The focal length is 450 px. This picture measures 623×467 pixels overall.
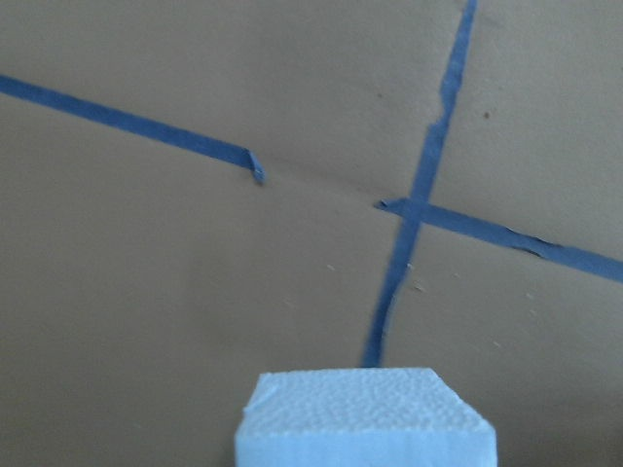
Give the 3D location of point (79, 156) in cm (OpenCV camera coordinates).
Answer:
(-12.5, -4.1, 24.2)

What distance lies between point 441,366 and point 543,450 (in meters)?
0.059

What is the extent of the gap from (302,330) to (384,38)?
15.8 cm

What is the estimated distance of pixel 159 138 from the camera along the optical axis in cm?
24.0

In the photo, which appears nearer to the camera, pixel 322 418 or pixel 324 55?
pixel 322 418

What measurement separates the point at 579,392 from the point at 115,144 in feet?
0.864

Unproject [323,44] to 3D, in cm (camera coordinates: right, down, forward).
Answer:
(0.6, -10.0, 24.0)

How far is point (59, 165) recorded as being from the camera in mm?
242

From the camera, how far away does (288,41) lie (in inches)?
9.49

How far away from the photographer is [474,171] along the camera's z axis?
8.91 inches

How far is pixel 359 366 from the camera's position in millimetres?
219

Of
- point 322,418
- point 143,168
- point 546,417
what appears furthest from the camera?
point 143,168

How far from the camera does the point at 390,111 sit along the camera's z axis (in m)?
0.233

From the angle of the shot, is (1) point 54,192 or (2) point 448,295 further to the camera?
(1) point 54,192

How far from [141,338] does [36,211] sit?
9.0 centimetres

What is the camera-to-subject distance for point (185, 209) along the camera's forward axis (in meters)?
0.234

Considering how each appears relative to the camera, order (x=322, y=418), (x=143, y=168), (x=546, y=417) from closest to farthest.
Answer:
(x=322, y=418), (x=546, y=417), (x=143, y=168)

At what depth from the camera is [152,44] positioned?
0.246m

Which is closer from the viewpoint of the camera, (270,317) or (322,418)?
(322,418)

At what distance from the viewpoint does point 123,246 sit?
23.5 centimetres

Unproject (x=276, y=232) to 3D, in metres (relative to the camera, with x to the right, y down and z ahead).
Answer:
(-0.018, 0.000, 0.230)

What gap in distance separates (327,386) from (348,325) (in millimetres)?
119

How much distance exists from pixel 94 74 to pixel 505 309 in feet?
0.814
